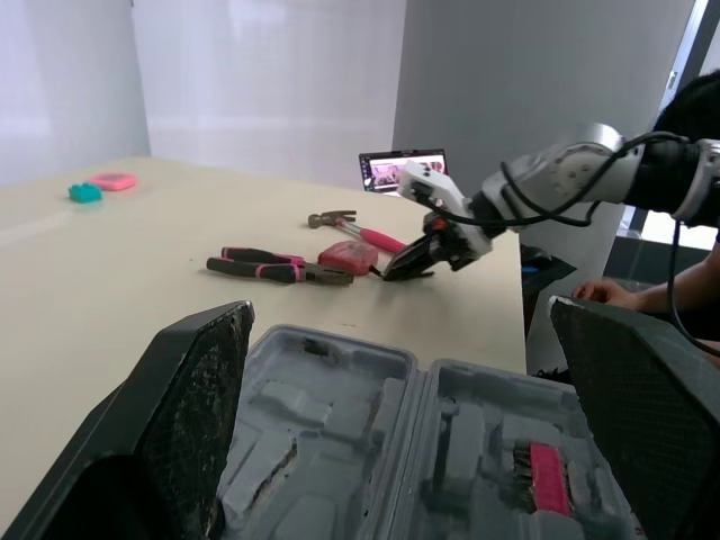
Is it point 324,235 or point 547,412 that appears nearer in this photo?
point 547,412

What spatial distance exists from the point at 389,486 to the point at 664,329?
17.3 cm

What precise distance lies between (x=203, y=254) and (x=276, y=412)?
0.271 m

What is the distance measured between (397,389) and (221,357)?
20.8cm

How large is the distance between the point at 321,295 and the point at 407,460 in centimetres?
21.2

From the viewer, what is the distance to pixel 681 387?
62mm

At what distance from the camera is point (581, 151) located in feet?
1.171

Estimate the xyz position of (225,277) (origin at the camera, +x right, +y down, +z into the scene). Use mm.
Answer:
(-135, 8, 430)

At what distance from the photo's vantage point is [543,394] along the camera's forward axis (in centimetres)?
28.9

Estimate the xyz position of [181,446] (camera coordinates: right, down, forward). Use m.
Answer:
(-0.027, 0.026, 0.064)

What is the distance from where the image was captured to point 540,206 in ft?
1.272

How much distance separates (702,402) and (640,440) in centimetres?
1.4

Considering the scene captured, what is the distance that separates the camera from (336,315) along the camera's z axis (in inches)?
14.98

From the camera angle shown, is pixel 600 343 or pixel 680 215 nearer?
pixel 600 343

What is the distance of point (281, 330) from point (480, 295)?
209 millimetres

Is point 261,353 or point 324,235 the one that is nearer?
point 261,353

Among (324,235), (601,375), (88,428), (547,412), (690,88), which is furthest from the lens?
(690,88)

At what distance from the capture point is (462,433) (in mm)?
251

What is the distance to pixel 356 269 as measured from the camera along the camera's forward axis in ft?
1.501

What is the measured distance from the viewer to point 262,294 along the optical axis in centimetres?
40.6

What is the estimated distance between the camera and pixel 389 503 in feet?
0.668

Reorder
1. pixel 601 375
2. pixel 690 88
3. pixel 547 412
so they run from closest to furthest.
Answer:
pixel 601 375 < pixel 547 412 < pixel 690 88

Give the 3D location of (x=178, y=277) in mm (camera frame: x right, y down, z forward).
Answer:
(-178, 8, 421)
